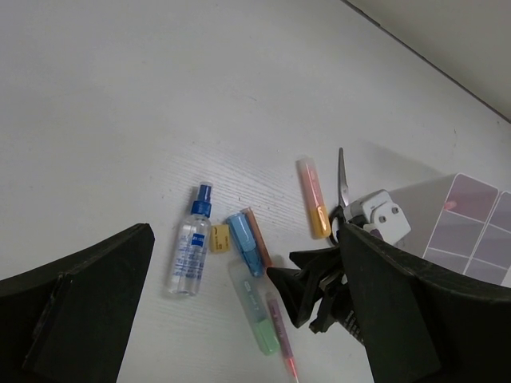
Would the scissors have to move leftward in the picture to reach its centre?
yes
To avoid crossing, the arm entering from the image's left edge should take which object, the scissors or the bottle near (185, 277)?
the bottle
